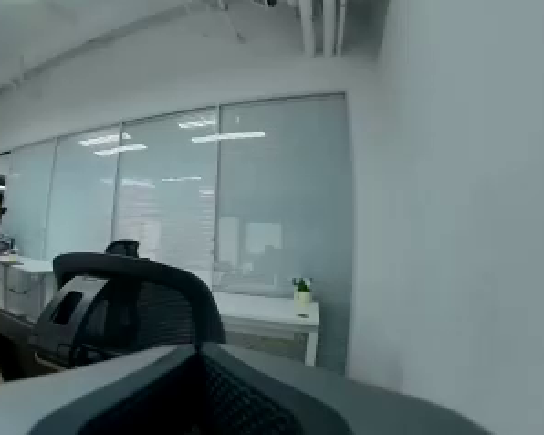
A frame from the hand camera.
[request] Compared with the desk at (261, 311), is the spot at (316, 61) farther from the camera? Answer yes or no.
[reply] Yes
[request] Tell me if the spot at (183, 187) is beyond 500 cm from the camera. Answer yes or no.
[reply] No
